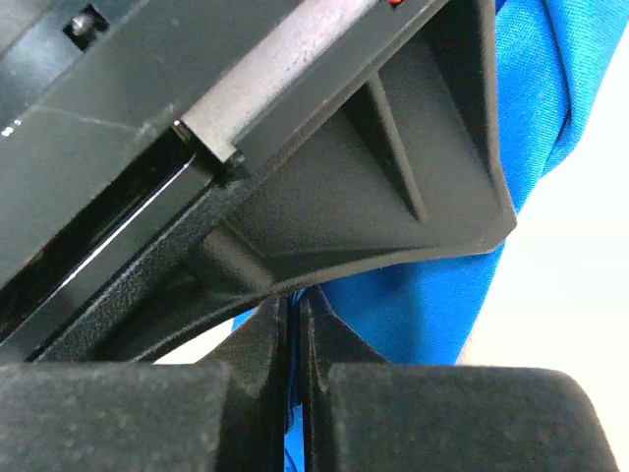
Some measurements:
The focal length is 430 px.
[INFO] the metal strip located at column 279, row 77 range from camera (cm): 5
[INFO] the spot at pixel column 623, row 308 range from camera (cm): 12
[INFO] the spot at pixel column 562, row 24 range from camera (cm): 11
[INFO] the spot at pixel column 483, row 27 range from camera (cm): 7
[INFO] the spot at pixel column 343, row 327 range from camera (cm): 10
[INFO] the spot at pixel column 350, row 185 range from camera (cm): 9
